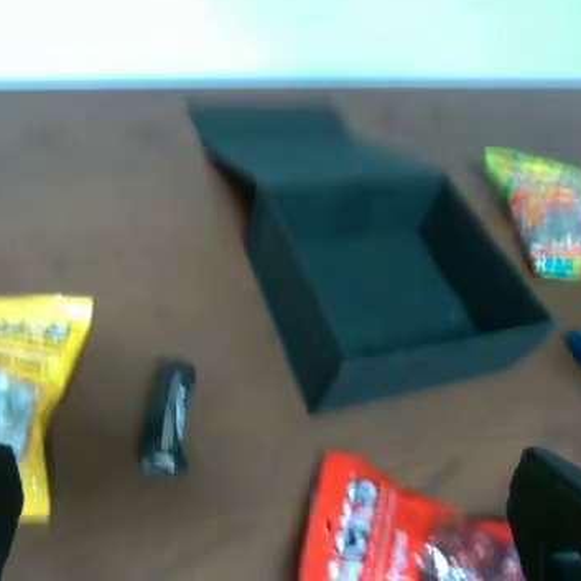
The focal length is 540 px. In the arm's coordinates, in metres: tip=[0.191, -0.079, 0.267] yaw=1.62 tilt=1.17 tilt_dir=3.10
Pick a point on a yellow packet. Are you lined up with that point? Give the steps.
Yellow packet: pixel (2, 341)
Where the gripper would land if it went straight down: below the image
Offset right in the image ≈ -0.131 m
Offset up in the image ≈ 0.177 m
Image right, in the arm's axes = (cos(yaw), sin(yaw)) = (cos(1.62), sin(1.62)) = (-0.049, 0.999)
Image up, in the arm's axes = (-sin(yaw), cos(yaw)) = (-0.999, -0.049)
Move = offset right * image right + offset up * image up = -0.131 * (-0.049, 0.999) + 0.177 * (-0.999, -0.049) = (-0.170, -0.140) m
Goal = tip + move = (0.191, -0.079) + (-0.170, -0.140) = (0.021, -0.219) m
Distance to move = sqrt((-0.170)^2 + (-0.140)^2) = 0.220 m
Lined up (within 0.02 m)? 0.220 >= 0.02, so no
